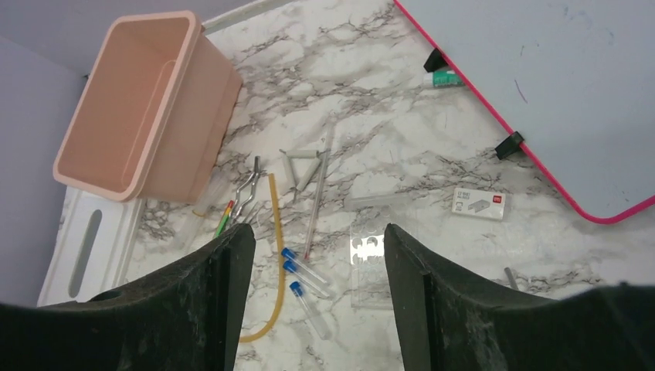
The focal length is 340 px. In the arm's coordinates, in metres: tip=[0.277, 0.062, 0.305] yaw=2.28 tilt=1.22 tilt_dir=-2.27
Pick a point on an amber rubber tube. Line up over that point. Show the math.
Amber rubber tube: at (249, 338)
Where the gripper would land: (425, 270)
Offset right in the picture ≈ -0.253 m
Offset up in the picture ≈ -0.083 m
Picture right, in the arm's axes = (cos(yaw), sin(yaw)) = (cos(2.28), sin(2.28)) = (-0.651, 0.759)
Picture up, in the arm's axes = (-sin(yaw), cos(yaw)) = (-0.759, -0.651)
Move = offset right × picture right + offset up × picture up = -0.253 × (-0.651, 0.759) + (-0.083) × (-0.759, -0.651) = (0.228, -0.138) m
New position = tip + move = (0.277, 0.062) + (0.228, -0.138) = (0.505, -0.076) m
Length of the move = √(0.228² + (-0.138)²) = 0.267 m
Lined up already (within 0.02 m)? 0.267 ≥ 0.02, so no
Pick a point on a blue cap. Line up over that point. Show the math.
Blue cap: at (287, 266)
Where the gripper would land: (425, 270)
Offset right in the picture ≈ -0.185 m
Offset up in the picture ≈ 0.014 m
Picture right, in the arm's axes = (cos(yaw), sin(yaw)) = (cos(2.28), sin(2.28)) = (-0.651, 0.759)
Picture up, in the arm's axes = (-sin(yaw), cos(yaw)) = (-0.759, -0.651)
Move = offset right × picture right + offset up × picture up = -0.185 × (-0.651, 0.759) + 0.014 × (-0.759, -0.651) = (0.110, -0.150) m
New position = tip + move = (0.277, 0.062) + (0.110, -0.150) = (0.387, -0.088) m
Length of the move = √(0.110² + (-0.150)²) = 0.186 m
Lined up already (within 0.02 m)? 0.186 ≥ 0.02, so no
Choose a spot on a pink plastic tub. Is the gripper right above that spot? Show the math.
Pink plastic tub: at (183, 102)
Where the gripper would land: (425, 270)
Offset right in the picture ≈ -0.297 m
Offset up in the picture ≈ 0.240 m
Picture right, in the arm's axes = (cos(yaw), sin(yaw)) = (cos(2.28), sin(2.28)) = (-0.651, 0.759)
Picture up, in the arm's axes = (-sin(yaw), cos(yaw)) = (-0.759, -0.651)
Move = offset right × picture right + offset up × picture up = -0.297 × (-0.651, 0.759) + 0.240 × (-0.759, -0.651) = (0.011, -0.382) m
New position = tip + move = (0.277, 0.062) + (0.011, -0.382) = (0.288, -0.320) m
Length of the move = √(0.011² + (-0.382)²) = 0.382 m
Lined up (within 0.02 m)? 0.382 ≥ 0.02, so no
